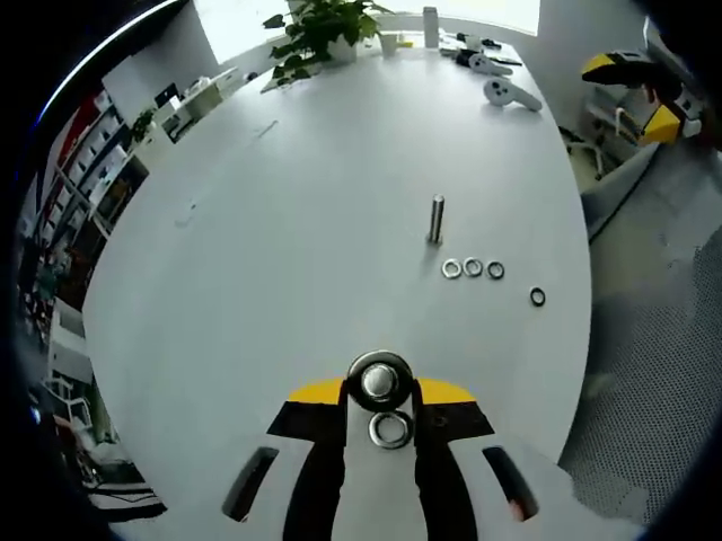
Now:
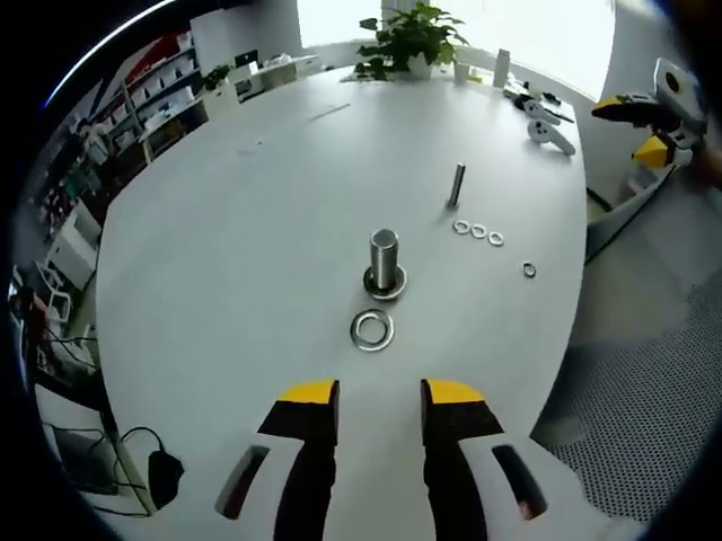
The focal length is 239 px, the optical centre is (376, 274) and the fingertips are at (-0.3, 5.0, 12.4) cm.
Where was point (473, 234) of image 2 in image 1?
[467, 274]
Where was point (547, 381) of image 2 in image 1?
[571, 405]
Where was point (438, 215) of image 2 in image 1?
[421, 258]
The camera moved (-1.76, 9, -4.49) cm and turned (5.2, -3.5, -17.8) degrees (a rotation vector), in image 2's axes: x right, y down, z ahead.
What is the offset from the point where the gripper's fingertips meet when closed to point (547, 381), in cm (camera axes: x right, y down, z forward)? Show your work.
Same point in image 1: (571, 405)
Lens distortion: too large to triangulate
Estimated depth ≈ 15.7 cm
Right of the camera ≈ 15.3 cm
Down from the camera ≈ 9.6 cm
From the fingertips = (right, down, depth) − fingertips = (15.3, 9.6, 15.7) − (-0.3, 5.0, 12.4) = (15.6, 4.6, 3.3) cm
Is that point where the fingertips would close? no
